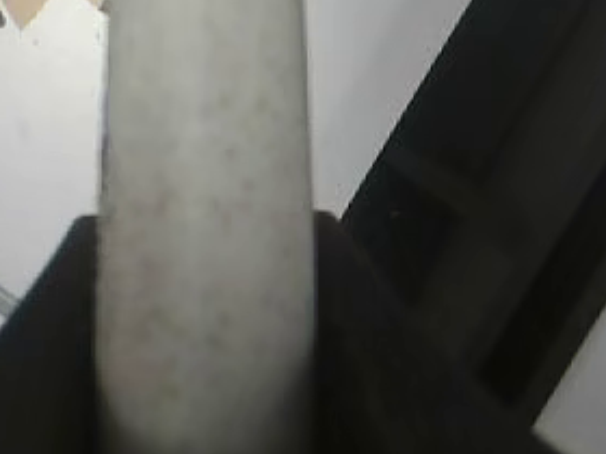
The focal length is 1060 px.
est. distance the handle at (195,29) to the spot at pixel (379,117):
0.251 metres
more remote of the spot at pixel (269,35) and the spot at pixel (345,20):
the spot at pixel (345,20)
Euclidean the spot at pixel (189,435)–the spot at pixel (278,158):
0.024 metres
